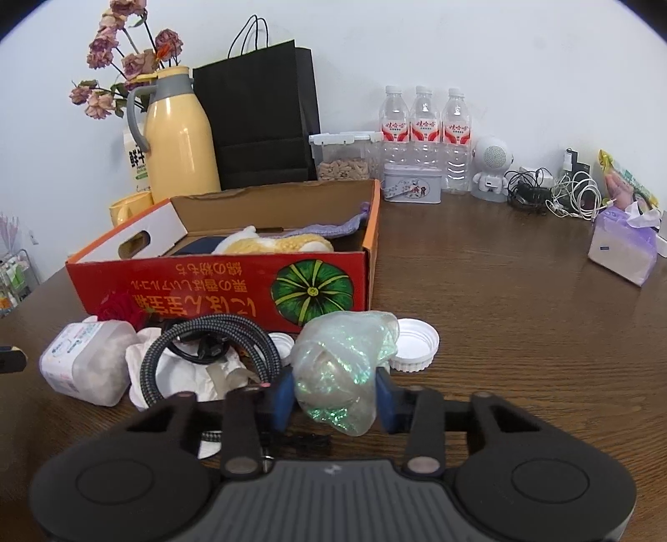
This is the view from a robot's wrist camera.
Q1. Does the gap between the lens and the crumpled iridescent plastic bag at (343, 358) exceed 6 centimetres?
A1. yes

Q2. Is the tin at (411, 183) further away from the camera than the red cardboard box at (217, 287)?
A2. yes

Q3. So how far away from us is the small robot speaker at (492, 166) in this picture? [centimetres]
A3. Approximately 51.4 centimetres.

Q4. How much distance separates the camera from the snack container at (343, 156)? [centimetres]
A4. Roughly 50.4 centimetres from the viewpoint.

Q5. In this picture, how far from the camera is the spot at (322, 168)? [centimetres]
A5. The spot at (322, 168) sits about 53.0 centimetres away.

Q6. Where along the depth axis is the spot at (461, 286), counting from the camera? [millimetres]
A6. Estimated at 282 millimetres.

